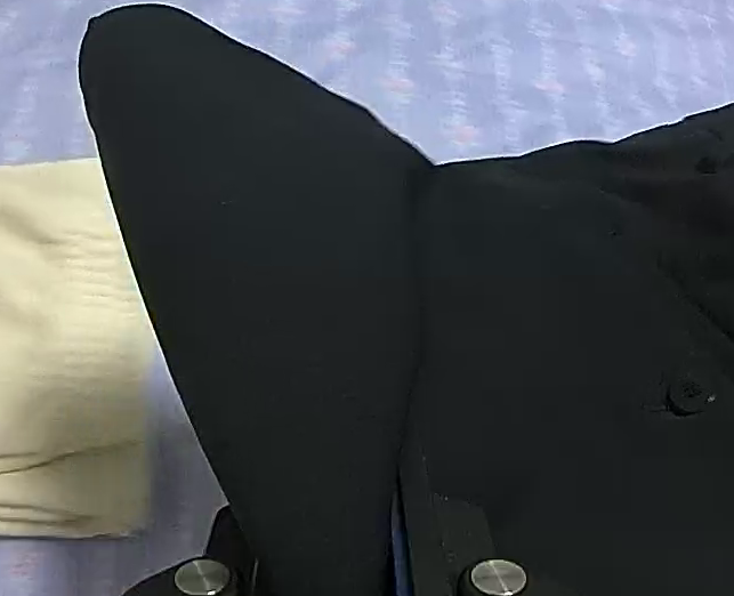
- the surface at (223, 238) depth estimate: 5.1 inches
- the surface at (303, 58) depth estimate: 22.4 inches
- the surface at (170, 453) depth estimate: 15.5 inches
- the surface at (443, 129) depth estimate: 22.2 inches
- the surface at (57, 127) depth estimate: 19.0 inches
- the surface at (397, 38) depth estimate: 24.1 inches
